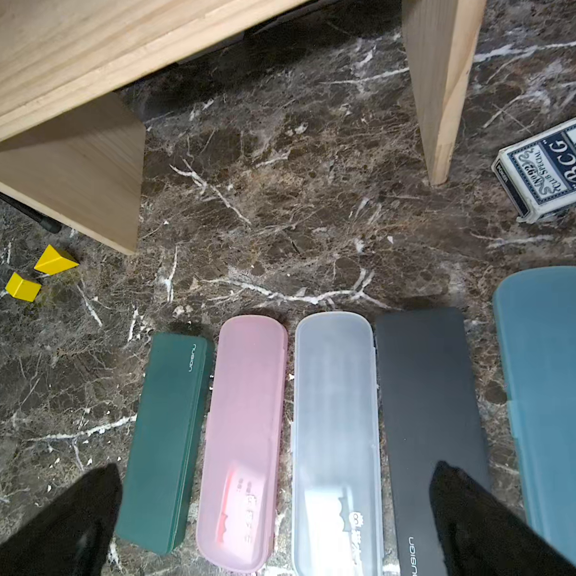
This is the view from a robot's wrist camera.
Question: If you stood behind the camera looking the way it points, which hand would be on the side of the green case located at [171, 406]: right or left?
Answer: left

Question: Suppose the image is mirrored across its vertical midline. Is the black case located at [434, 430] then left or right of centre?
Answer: left

